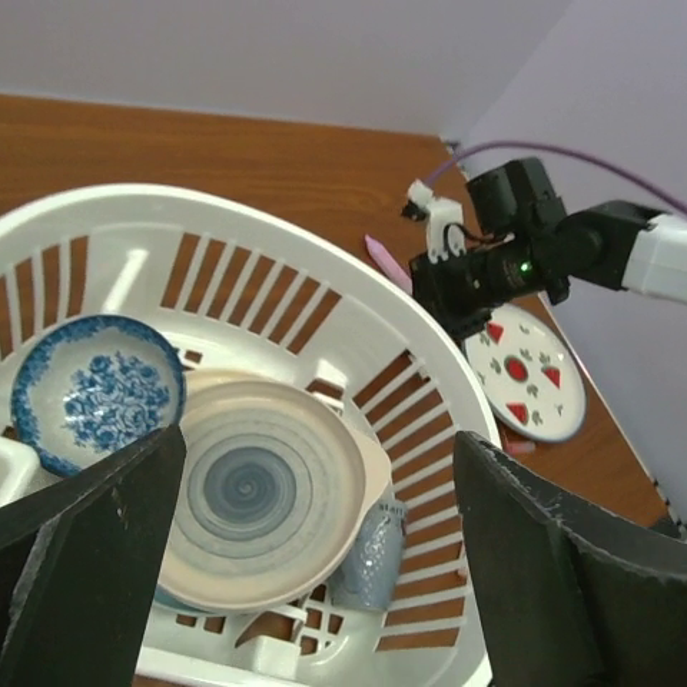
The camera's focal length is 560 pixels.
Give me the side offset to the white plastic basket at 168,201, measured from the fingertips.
124 mm to the left.
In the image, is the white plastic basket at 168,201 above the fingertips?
Yes.
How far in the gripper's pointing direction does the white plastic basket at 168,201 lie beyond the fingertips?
281 mm.
